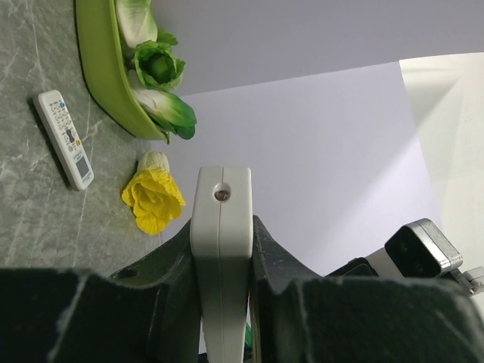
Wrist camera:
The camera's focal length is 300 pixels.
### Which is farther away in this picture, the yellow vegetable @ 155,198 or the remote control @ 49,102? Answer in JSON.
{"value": "yellow vegetable"}

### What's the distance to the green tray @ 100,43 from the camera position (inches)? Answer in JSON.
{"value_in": 19.6}

